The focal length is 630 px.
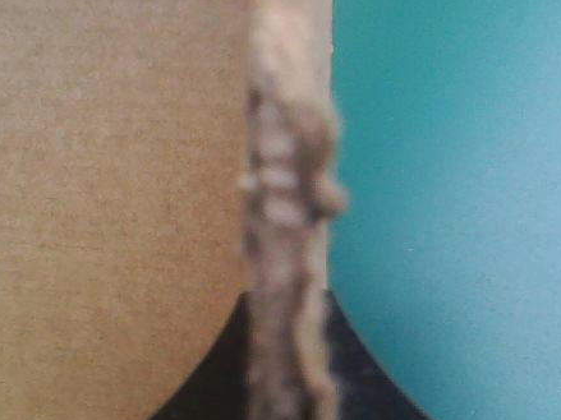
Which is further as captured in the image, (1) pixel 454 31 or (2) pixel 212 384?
(1) pixel 454 31

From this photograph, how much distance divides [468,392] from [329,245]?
0.114m

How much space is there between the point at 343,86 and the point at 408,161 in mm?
75

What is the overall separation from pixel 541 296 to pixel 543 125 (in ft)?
0.348

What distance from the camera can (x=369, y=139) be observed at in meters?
0.415

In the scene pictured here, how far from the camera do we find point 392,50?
17.12 inches

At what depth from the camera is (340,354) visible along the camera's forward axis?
97 millimetres

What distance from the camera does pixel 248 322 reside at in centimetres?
10.6

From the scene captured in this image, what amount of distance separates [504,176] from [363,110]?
0.101 m

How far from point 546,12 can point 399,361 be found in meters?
0.247

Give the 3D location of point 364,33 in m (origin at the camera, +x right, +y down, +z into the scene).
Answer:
(0.060, -0.126, 0.446)

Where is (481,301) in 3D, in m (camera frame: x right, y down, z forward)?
(0.113, 0.052, 0.361)

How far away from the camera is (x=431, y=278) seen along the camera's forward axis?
37.3 cm

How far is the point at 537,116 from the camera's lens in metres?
0.390

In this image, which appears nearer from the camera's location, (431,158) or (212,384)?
(212,384)

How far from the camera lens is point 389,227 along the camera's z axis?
39.1 cm

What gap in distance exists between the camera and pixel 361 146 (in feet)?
1.363

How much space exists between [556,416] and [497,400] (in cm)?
2.9

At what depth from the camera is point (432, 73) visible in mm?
420

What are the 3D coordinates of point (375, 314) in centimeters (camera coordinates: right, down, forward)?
(5.5, 6.1, 37.5)

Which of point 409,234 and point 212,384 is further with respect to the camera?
point 409,234
